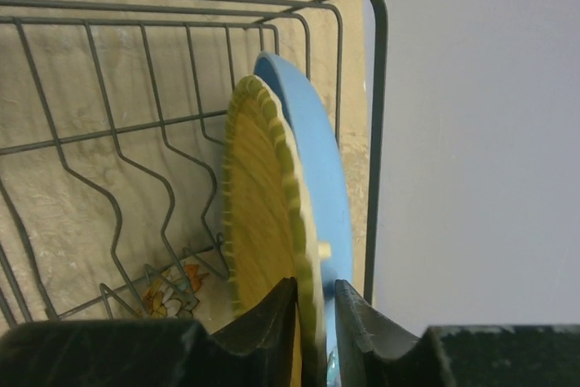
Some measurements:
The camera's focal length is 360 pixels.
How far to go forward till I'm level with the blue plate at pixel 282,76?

2.5 in

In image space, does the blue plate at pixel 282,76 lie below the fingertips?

No

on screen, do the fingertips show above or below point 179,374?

Above

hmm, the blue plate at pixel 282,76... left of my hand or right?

Left

